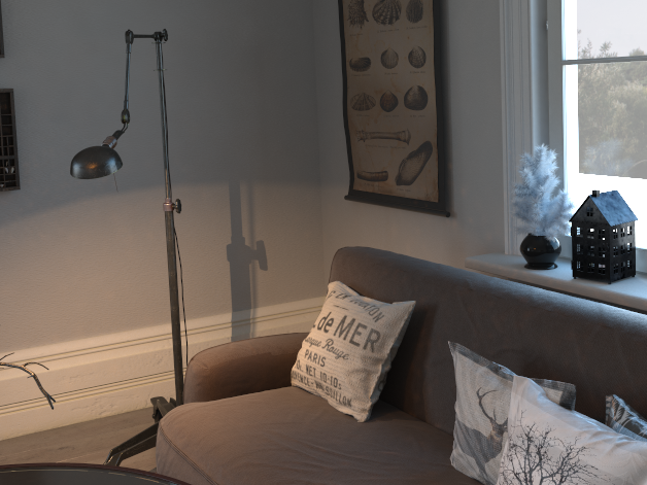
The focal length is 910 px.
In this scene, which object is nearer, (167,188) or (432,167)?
(167,188)

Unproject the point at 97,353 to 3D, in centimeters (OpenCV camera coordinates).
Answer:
(-99, 48, 408)

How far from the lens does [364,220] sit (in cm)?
422

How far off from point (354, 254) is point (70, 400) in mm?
1586

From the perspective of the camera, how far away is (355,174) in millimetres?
4193

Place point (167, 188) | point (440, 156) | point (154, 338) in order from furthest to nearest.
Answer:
point (154, 338) > point (440, 156) > point (167, 188)

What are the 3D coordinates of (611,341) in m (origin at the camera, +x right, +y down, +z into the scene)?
(0.68, 0.23, 2.16)

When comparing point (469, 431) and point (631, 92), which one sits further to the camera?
point (631, 92)

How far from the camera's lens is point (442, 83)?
141 inches

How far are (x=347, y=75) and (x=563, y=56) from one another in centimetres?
129

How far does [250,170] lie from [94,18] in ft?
3.27

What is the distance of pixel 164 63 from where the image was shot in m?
4.08

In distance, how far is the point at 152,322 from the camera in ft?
13.8

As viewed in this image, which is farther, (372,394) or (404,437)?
(372,394)

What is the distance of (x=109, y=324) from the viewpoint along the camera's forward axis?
4116mm

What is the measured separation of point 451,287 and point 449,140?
3.37ft

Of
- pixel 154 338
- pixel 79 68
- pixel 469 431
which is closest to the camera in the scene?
pixel 469 431

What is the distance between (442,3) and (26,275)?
81.0 inches

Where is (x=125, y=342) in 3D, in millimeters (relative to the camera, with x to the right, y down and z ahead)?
(-879, 441, 4143)

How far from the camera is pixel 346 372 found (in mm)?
2777

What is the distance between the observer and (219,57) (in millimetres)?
4199

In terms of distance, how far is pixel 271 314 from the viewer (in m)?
4.48

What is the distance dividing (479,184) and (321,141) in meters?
1.23
